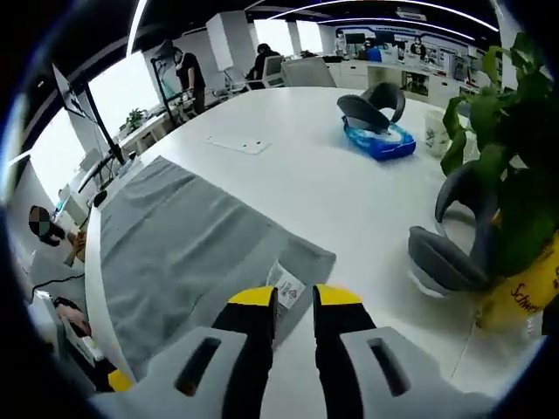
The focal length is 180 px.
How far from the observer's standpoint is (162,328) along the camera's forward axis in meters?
0.152

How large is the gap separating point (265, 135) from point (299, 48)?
583.4 cm

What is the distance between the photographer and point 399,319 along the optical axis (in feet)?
0.429

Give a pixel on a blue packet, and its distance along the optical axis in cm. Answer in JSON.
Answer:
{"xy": [380, 140], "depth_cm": 28.8}

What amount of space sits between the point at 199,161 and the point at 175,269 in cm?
30.3

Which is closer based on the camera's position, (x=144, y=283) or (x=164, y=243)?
(x=144, y=283)

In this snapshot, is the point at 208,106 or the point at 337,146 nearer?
the point at 337,146

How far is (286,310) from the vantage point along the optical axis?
0.164 metres

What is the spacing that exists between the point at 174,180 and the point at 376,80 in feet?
9.208

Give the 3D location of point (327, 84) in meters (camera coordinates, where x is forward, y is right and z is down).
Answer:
(1.180, 0.296, -0.909)

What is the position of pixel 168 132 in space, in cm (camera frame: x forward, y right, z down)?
(247.1, -205.2, -120.0)

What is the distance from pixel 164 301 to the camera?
0.181m

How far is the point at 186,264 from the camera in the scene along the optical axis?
22.0 centimetres

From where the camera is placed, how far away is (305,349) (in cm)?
13.2

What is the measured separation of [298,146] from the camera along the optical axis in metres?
0.379

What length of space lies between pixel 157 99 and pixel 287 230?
196.16 inches

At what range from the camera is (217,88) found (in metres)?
3.052

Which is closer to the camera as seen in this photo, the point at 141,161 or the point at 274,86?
the point at 141,161

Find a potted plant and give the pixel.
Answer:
(511,175)

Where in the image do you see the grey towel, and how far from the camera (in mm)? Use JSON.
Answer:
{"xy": [183, 253], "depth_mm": 233}
